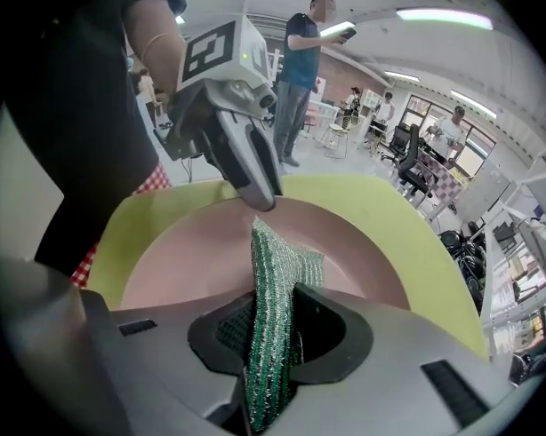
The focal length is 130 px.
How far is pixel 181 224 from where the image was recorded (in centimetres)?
11.8

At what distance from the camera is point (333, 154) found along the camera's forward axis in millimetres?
2281

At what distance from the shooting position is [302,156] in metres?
2.01

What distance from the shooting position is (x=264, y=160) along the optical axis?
162 mm

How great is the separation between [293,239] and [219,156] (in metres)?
0.12

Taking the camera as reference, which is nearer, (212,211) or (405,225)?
(212,211)

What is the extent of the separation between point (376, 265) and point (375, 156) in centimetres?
408.4

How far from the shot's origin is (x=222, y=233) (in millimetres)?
139

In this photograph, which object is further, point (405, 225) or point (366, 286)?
point (405, 225)

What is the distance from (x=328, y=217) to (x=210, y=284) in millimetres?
146

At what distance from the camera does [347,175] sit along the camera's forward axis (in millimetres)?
282

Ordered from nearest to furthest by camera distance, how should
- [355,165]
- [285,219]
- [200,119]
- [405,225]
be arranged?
[200,119] < [285,219] < [405,225] < [355,165]

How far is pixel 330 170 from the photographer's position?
1869 mm

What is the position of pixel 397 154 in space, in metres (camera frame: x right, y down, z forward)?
(3.332, -1.742, 2.595)

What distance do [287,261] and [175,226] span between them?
10.8 cm

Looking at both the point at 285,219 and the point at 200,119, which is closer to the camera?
the point at 200,119

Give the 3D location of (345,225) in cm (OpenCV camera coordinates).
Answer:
(8.3, 0.9, 14.1)

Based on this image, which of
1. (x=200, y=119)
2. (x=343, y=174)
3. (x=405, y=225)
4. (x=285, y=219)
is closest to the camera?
(x=200, y=119)

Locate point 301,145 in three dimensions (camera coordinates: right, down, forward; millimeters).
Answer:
(528, -1371, 2299)

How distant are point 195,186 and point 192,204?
0.04 m

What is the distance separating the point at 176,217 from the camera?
162 mm

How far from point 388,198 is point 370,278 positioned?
0.772 ft

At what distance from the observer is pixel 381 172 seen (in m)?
2.22
